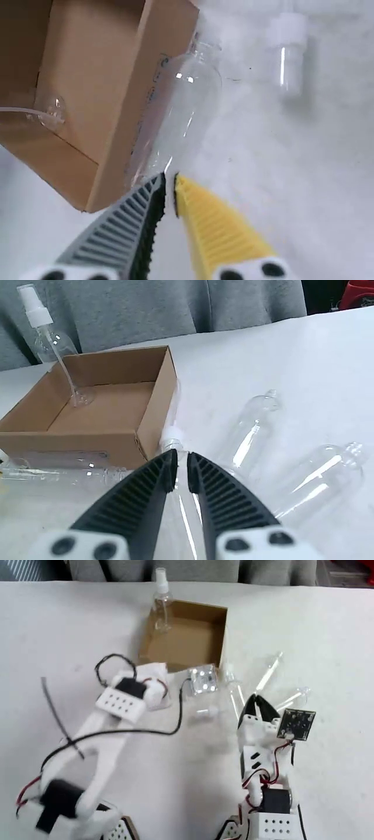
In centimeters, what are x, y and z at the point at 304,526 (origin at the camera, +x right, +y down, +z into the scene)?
(9.2, 8.7, 21.6)

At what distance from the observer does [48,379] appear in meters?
0.38

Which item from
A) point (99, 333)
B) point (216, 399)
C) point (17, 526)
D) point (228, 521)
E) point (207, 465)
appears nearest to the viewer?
point (228, 521)

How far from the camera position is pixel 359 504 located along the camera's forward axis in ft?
0.73

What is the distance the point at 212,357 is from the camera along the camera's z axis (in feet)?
1.47

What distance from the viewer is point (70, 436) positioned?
0.25 m

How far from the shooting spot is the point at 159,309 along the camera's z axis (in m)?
0.49

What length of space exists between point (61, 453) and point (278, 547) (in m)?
0.26

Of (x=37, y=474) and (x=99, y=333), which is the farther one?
(x=99, y=333)

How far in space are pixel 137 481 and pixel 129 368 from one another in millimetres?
328

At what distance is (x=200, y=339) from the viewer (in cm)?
50.4

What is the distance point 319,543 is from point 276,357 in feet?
0.96

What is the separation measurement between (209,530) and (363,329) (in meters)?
0.48

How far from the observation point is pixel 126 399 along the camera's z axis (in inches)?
15.61

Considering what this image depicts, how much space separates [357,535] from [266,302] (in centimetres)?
43.7

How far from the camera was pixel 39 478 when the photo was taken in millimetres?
295

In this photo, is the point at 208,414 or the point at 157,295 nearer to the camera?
the point at 208,414

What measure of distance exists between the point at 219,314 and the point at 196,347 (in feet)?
0.28

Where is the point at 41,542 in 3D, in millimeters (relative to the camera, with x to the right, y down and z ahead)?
(-41, 33, 72)

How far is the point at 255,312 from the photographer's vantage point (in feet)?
1.65

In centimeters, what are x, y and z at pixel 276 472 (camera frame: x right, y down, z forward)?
(8.3, 5.1, 25.9)

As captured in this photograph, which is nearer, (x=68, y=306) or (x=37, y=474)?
(x=37, y=474)

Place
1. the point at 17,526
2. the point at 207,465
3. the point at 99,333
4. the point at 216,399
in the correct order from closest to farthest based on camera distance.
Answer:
the point at 207,465 → the point at 17,526 → the point at 216,399 → the point at 99,333
